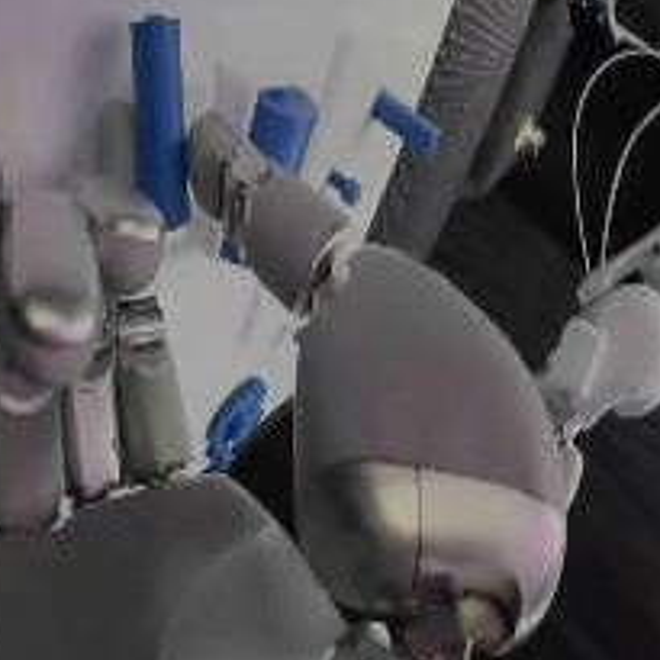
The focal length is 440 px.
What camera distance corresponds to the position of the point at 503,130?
1323mm

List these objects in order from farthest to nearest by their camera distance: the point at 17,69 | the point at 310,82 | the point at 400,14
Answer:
1. the point at 400,14
2. the point at 310,82
3. the point at 17,69

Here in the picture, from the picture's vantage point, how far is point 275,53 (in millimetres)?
159

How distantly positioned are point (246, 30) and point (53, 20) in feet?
0.251

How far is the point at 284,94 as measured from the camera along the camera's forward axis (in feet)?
0.492

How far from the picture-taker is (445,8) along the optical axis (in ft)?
0.929

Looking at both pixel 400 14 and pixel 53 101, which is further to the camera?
pixel 400 14

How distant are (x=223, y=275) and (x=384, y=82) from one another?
139 mm

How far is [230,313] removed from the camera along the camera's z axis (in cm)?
25.4

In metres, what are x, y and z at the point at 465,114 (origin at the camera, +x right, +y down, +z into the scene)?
(0.173, -0.198, 0.497)

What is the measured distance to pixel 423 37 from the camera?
10.70 inches

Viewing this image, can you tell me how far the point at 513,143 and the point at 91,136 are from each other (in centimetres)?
156.9

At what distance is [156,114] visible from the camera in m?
0.111

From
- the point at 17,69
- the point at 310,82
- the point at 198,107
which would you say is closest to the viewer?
the point at 17,69

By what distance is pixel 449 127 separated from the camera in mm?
459

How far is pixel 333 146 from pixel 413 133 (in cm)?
4.8

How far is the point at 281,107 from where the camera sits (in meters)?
0.143

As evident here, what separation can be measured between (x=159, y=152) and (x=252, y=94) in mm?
59

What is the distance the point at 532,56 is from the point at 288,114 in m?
1.404

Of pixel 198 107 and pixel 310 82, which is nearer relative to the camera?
pixel 198 107

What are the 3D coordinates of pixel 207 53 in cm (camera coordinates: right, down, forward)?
(-3.9, -7.6, 13.1)

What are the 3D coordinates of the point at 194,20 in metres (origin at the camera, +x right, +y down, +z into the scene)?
(-0.040, -0.080, 0.119)
